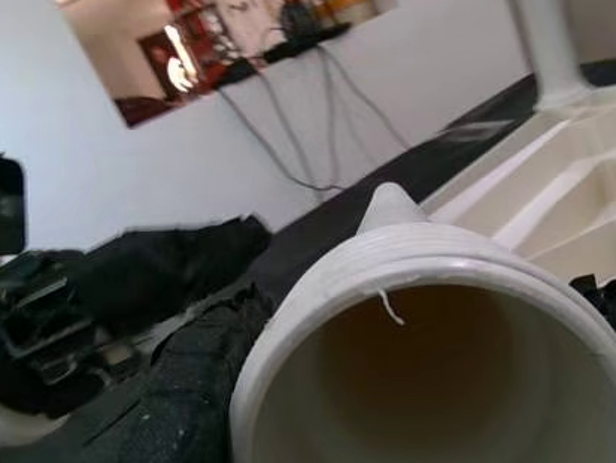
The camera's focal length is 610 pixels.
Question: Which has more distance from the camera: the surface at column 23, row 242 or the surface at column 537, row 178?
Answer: surface at column 537, row 178

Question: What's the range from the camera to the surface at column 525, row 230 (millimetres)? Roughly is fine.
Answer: 401

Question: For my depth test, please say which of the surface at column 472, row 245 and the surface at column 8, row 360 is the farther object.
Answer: surface at column 8, row 360

